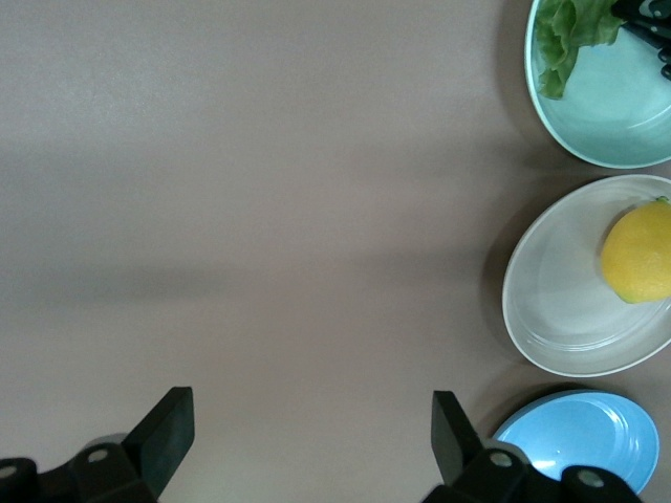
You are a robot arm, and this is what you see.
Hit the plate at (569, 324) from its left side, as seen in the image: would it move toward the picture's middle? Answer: no
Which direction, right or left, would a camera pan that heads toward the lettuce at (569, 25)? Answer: right
